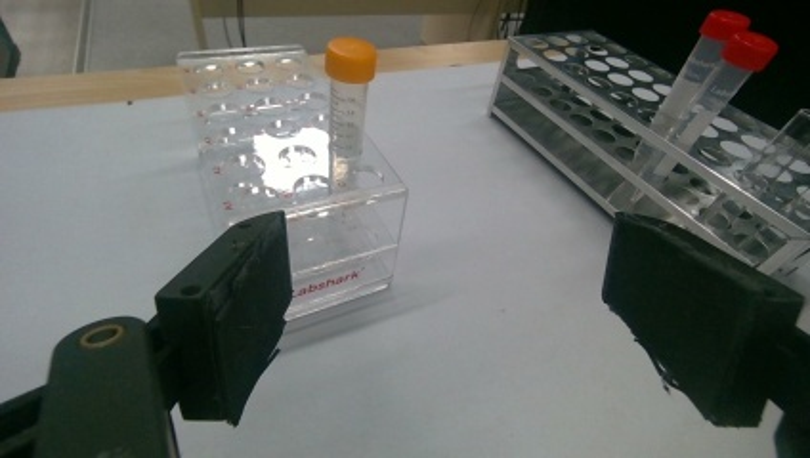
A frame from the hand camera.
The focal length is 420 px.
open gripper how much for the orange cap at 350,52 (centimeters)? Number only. 2.0
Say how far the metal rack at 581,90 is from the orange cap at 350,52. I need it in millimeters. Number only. 199
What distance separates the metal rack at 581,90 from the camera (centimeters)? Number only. 29.5
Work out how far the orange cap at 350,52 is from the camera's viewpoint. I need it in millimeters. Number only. 166
